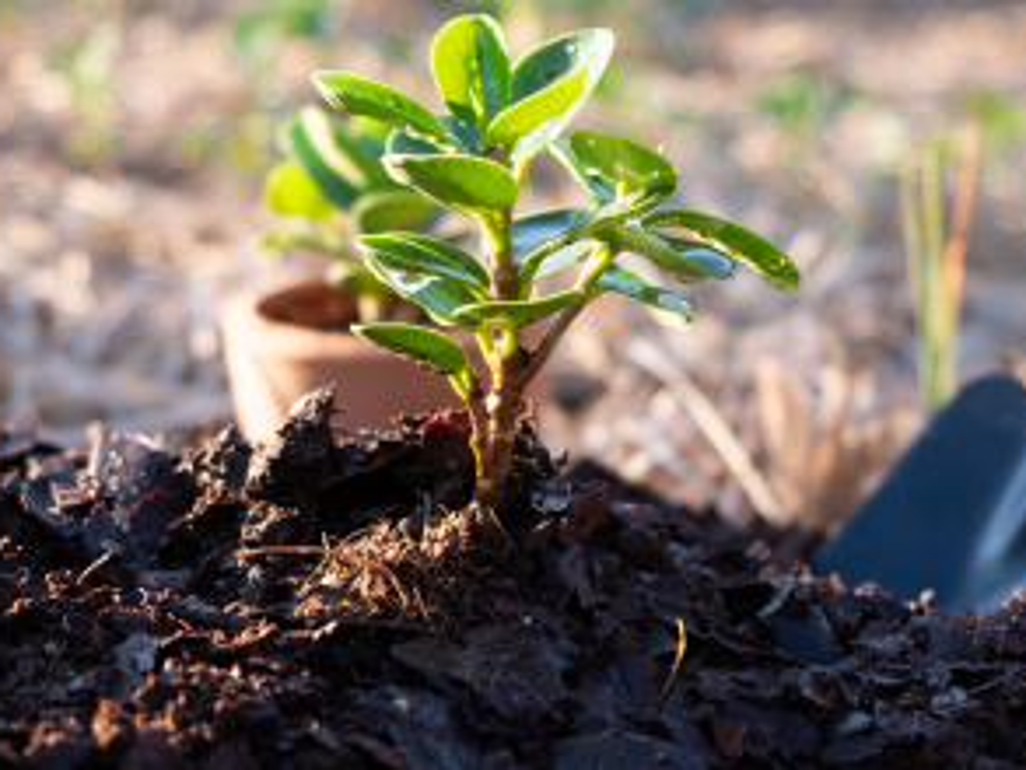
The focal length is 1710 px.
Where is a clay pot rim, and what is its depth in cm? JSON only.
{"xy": [295, 334], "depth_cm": 39.5}
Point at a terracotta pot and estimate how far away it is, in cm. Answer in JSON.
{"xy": [320, 358], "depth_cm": 38.8}
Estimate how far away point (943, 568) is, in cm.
43.1
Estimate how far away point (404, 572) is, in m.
0.29
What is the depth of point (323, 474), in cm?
31.1
